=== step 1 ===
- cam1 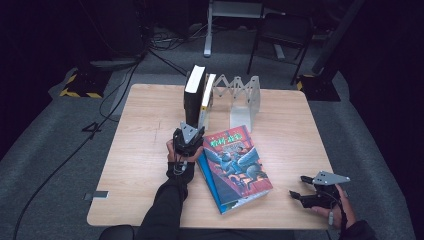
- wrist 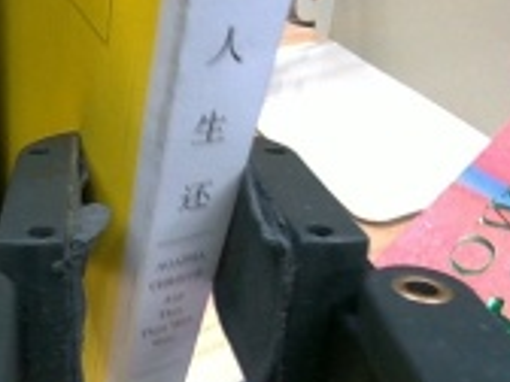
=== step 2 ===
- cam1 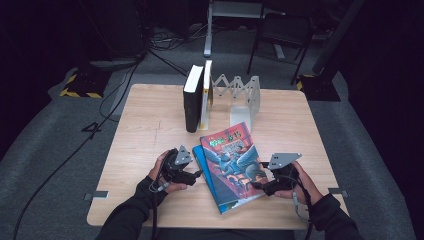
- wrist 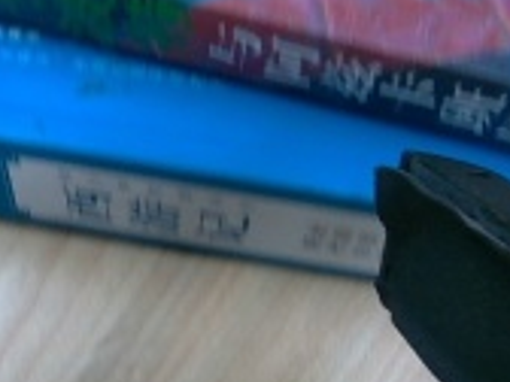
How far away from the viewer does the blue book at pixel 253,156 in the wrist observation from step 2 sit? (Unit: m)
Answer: 0.121 m.
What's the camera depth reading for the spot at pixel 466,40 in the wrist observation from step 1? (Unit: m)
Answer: 0.297 m.
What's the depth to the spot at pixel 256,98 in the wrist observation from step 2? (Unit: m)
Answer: 0.126 m.
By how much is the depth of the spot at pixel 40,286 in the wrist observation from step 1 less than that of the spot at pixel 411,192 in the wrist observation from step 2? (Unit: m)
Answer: 0.021 m.
